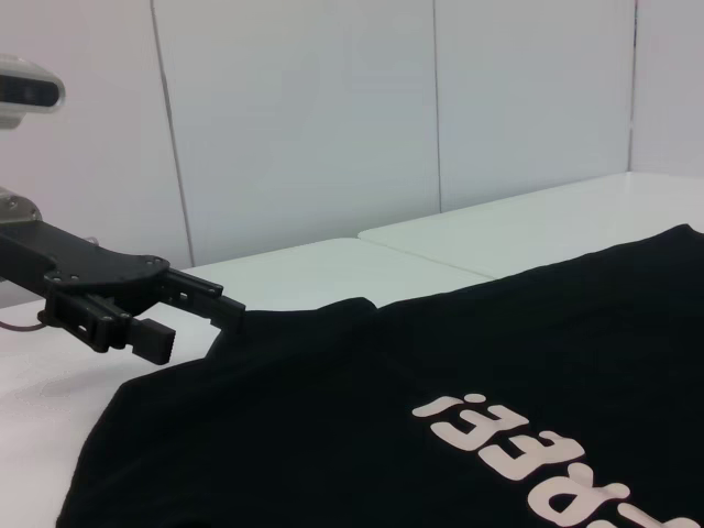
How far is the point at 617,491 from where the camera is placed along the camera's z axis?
0.334m

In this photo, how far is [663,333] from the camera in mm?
515

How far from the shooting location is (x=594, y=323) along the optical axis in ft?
1.785

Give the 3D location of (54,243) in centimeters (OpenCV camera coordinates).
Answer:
(-21.1, -1.5, 46.7)

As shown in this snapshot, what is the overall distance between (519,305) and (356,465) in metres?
0.275

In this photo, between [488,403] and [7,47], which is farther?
[7,47]

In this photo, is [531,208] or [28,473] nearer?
[28,473]

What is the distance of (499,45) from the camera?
40.26 inches

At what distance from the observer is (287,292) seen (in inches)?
27.32

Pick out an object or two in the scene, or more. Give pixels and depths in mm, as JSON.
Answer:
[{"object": "shirt", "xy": [440, 375], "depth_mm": 473}]

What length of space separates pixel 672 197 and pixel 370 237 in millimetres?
460

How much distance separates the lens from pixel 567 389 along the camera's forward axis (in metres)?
0.441

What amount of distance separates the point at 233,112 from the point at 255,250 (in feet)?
0.616

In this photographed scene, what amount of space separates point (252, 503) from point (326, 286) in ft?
1.211

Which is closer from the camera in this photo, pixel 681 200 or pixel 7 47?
pixel 7 47

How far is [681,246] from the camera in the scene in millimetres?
730

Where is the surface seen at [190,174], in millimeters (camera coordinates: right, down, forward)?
(-217, -118, 864)

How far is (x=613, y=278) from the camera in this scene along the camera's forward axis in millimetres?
646
